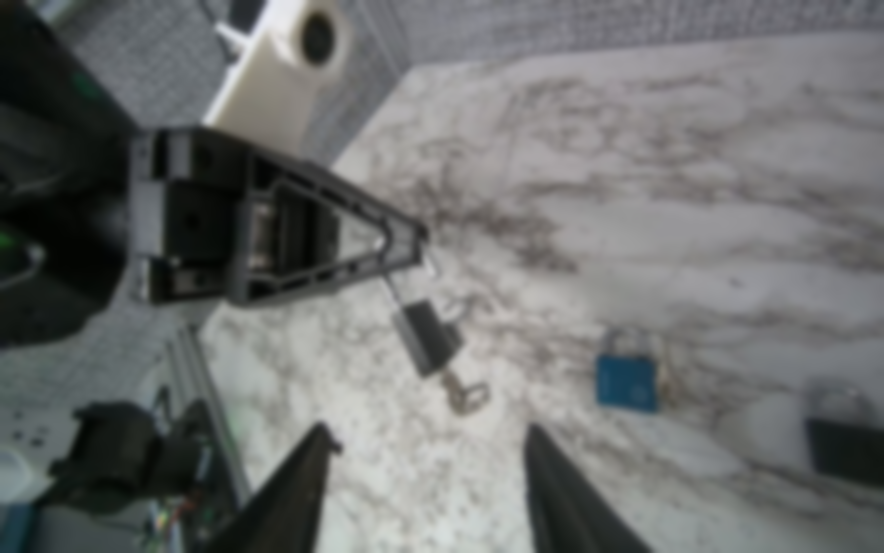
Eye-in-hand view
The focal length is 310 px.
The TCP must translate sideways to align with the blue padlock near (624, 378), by 5.9 inches right.
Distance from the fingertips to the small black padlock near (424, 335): 1.5 inches.
